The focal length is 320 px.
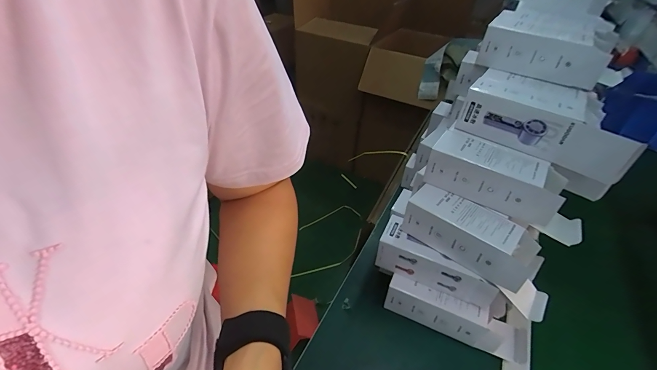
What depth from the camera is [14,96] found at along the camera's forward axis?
0.383 feet

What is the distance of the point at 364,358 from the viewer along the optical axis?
0.53 metres

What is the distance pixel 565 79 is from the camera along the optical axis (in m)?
0.54

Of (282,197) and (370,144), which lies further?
(370,144)

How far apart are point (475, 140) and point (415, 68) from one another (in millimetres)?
1044

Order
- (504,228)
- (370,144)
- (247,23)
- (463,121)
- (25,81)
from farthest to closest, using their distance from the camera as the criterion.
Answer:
1. (370,144)
2. (463,121)
3. (504,228)
4. (247,23)
5. (25,81)

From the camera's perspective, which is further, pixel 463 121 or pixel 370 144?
pixel 370 144

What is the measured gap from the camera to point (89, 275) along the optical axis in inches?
5.18

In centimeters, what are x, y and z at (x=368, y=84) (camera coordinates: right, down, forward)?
(20.0, -50.7, 161.1)

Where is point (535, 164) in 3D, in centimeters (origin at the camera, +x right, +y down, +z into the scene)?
(31.2, -3.0, 48.2)

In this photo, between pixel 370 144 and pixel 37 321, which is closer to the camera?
pixel 37 321

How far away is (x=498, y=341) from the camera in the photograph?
509mm

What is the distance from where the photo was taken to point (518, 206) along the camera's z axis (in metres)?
0.48

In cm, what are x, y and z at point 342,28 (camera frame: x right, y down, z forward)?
(7.9, -87.2, 178.9)

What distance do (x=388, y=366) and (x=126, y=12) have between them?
0.57 metres

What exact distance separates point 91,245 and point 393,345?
0.53 meters

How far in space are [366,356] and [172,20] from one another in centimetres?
54.7

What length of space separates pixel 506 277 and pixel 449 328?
0.485 ft

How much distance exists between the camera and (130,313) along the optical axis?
14.6 centimetres

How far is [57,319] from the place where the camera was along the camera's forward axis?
12.7 cm

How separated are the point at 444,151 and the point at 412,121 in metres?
1.08

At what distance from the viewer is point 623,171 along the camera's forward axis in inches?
17.92

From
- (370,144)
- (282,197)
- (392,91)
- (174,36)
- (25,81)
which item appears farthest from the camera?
(370,144)
